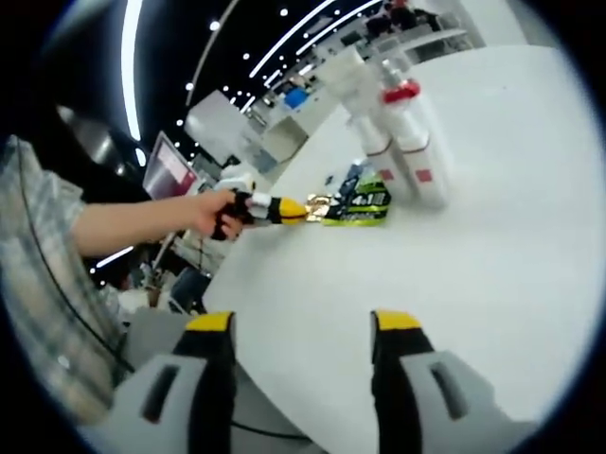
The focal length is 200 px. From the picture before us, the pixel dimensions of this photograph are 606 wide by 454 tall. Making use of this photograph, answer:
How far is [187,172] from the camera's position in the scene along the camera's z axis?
55.5cm

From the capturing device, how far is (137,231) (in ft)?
0.812

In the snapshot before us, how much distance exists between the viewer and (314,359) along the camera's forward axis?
17.2cm

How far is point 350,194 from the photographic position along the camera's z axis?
1.005 feet

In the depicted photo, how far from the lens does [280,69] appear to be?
13.675ft

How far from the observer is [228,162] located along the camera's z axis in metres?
4.210

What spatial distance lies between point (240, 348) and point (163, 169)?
0.658m

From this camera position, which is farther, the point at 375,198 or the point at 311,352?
the point at 375,198

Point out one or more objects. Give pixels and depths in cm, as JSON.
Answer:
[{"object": "bottles", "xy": [402, 142], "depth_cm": 14.6}, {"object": "gold sachet", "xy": [321, 201], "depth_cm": 36.3}, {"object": "green sachet", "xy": [362, 204], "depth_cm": 27.4}]

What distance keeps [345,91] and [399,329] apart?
20.9 centimetres

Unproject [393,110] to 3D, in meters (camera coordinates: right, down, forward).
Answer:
(0.078, -0.101, 0.139)

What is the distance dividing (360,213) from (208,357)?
0.246m

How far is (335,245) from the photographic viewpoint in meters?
0.266

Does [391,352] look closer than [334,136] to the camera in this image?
Yes

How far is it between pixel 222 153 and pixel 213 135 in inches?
19.30

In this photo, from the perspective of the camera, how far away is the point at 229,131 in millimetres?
3824

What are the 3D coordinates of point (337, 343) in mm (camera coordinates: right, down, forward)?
(34, 118, 170)

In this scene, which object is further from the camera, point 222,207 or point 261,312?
point 222,207
